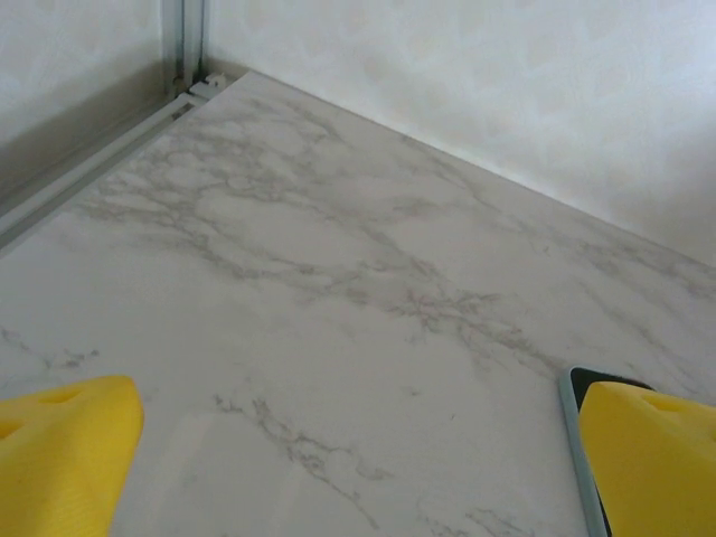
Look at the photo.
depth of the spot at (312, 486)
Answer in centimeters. 20.7 centimeters.
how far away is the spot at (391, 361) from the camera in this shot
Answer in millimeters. 266 millimeters.
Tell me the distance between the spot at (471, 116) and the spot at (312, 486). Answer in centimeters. 35.5 centimeters.
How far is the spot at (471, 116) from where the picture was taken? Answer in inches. 16.6 inches.
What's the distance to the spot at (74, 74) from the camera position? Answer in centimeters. 33.8 centimeters.
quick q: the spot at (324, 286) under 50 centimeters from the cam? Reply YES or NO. YES.
